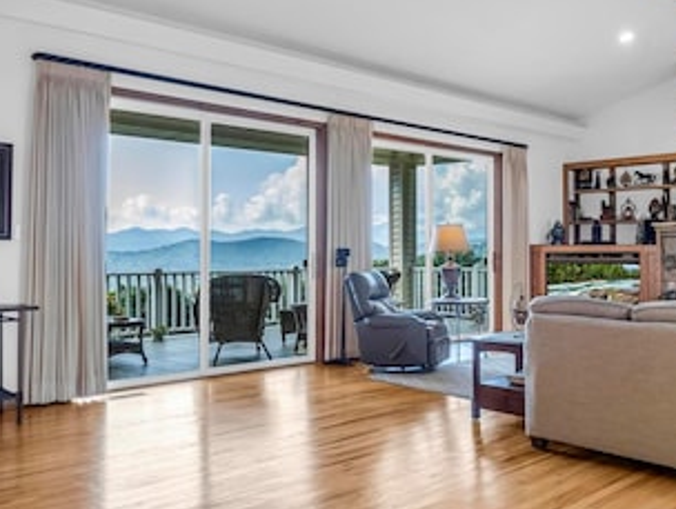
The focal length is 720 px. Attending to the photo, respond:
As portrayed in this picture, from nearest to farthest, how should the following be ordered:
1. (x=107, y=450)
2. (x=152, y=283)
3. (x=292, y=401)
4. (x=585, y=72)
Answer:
(x=107, y=450)
(x=292, y=401)
(x=152, y=283)
(x=585, y=72)

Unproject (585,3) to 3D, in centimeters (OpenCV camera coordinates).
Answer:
(237, -239, 664)

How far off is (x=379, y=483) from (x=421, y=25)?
15.1ft

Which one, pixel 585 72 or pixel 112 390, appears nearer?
pixel 112 390

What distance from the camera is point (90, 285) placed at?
5.70 meters

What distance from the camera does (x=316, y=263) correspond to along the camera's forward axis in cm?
725

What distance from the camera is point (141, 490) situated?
11.5 ft

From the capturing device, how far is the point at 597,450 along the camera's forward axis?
367 centimetres

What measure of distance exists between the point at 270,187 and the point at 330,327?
4.90 ft

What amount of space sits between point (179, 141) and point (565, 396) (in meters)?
4.20

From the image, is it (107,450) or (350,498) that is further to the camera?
(107,450)

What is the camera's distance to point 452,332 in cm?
890

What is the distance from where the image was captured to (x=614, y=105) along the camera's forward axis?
9.57 meters

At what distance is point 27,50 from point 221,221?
2.08 meters

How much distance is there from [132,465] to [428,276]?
528 cm

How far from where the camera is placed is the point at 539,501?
3100 millimetres

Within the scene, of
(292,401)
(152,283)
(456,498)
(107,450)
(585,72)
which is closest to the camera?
(456,498)

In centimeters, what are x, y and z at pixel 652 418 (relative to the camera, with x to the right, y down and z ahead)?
(154, 81, 336)

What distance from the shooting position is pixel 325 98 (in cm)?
719

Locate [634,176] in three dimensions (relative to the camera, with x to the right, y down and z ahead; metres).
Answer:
(4.03, -1.05, 9.35)

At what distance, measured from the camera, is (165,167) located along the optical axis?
647 centimetres

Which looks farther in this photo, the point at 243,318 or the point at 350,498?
the point at 243,318

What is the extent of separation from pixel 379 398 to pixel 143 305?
8.01 feet
